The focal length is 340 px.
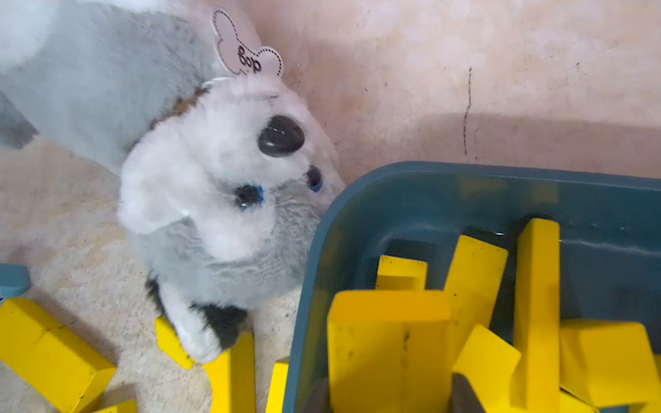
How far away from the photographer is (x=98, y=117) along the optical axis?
7.51 inches

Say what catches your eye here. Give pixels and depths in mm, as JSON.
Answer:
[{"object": "blue bin", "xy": [581, 183], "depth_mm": 138}, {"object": "yellow block", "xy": [387, 334], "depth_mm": 78}]

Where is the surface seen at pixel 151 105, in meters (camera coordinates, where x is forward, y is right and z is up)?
(0.182, -0.084, 0.046)

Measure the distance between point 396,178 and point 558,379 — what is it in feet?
0.379

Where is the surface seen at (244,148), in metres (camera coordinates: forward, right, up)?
(0.155, -0.036, 0.023)

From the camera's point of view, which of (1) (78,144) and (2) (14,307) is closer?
(1) (78,144)

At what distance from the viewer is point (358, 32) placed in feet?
0.901

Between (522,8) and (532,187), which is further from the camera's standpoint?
(522,8)

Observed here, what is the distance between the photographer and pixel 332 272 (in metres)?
0.180

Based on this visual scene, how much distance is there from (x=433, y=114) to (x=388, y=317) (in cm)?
19.2

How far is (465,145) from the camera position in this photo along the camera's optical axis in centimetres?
22.6

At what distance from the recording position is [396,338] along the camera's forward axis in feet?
0.255

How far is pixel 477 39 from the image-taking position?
0.245 metres

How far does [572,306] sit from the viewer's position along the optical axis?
0.579 feet

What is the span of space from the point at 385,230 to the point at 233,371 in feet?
0.384

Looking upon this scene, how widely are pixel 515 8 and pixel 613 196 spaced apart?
174 mm

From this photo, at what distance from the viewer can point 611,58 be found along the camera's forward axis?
0.214m
